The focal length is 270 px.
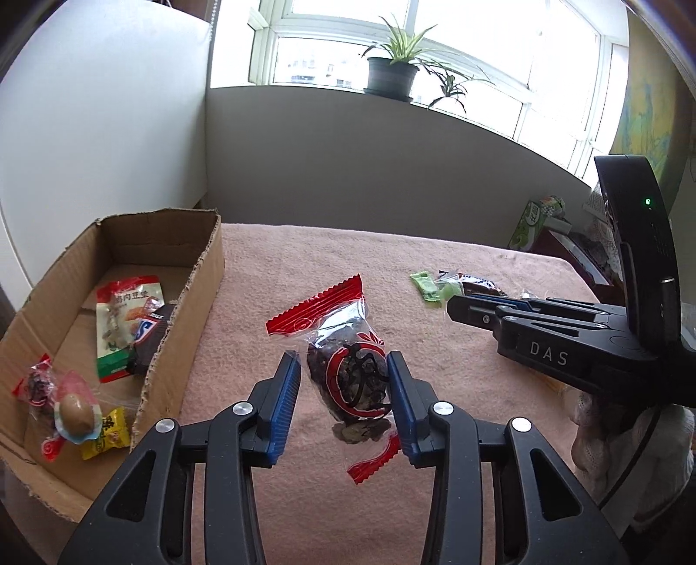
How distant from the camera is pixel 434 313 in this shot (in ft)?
0.844

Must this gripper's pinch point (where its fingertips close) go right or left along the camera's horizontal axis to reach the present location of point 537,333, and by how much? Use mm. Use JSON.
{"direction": "right", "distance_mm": 80}

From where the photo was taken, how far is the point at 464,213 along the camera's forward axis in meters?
0.832

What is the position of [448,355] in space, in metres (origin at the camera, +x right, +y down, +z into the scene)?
(0.094, 0.059, 0.220)

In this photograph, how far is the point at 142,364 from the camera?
0.105 m

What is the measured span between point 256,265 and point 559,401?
0.346 meters

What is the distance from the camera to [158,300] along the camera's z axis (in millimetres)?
193

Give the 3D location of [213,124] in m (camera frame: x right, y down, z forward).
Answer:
(-0.355, -0.450, 0.570)

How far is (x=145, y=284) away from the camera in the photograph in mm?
197

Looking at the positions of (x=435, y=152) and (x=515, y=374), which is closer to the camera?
(x=515, y=374)

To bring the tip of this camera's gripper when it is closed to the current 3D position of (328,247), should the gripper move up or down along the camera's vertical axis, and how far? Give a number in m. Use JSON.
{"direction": "up", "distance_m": 0.083}

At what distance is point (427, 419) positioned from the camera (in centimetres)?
7.2

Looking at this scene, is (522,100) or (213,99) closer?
(213,99)

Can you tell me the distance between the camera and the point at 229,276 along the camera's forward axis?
0.252 meters

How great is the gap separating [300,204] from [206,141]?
1.136 feet

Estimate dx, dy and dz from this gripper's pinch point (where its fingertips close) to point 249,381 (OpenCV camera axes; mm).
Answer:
(-66, 31, 43)

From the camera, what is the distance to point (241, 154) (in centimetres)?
64.2

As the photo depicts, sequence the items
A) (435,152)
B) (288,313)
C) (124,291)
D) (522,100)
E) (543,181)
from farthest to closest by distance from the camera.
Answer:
(522,100), (543,181), (435,152), (124,291), (288,313)

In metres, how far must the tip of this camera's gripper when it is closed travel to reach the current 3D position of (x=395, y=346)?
0.101

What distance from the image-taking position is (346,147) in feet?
2.188

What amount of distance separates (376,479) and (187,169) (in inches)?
27.89

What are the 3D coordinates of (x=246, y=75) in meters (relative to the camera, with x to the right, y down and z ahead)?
(-0.475, -1.048, 0.938)

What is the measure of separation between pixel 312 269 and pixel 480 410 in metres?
0.211

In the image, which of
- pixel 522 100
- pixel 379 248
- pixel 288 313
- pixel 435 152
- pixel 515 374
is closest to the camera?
pixel 288 313

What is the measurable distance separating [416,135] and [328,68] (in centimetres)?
88.2

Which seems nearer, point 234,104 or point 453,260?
point 453,260

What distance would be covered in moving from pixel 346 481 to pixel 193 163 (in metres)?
0.732
